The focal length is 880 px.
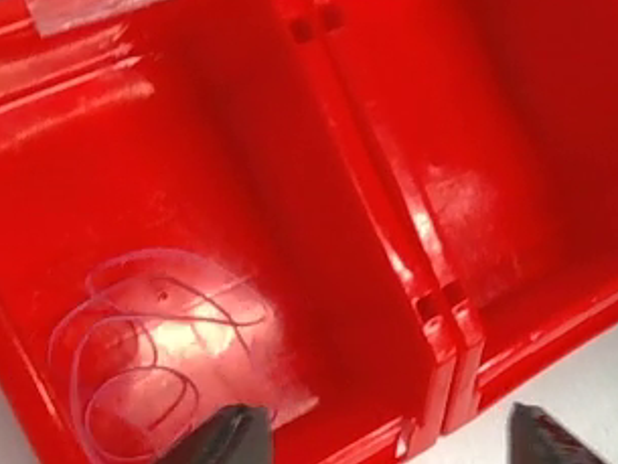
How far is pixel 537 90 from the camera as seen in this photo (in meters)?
0.353

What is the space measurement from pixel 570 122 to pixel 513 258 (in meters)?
0.060

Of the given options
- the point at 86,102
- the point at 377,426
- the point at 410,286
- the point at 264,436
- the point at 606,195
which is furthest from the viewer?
the point at 606,195

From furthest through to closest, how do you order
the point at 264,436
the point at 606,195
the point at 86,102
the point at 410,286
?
the point at 606,195 → the point at 86,102 → the point at 410,286 → the point at 264,436

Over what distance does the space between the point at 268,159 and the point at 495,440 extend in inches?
6.02

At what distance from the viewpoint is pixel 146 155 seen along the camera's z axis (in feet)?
1.040

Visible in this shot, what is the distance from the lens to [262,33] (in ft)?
0.878

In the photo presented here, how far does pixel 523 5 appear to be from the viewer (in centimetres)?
34.2

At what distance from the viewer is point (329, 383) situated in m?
0.327

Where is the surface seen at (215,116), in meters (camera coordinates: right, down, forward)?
(-0.032, -0.040, 0.322)

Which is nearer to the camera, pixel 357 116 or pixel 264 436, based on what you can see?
pixel 264 436

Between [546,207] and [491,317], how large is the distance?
0.195 feet

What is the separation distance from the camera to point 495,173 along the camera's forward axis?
14.43 inches

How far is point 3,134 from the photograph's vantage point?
0.303m

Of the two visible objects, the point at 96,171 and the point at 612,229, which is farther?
the point at 612,229

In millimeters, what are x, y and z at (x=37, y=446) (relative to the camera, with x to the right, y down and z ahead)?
(-68, 55, 226)

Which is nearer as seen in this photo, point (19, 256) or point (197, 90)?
point (19, 256)

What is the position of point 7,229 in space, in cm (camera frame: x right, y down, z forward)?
(-9.8, 0.0, 29.9)

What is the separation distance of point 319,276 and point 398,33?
4.37 inches

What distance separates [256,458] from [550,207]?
26.5cm

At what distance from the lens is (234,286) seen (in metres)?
0.323

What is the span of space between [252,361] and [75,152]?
0.094 metres

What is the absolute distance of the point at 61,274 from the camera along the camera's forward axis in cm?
30.4
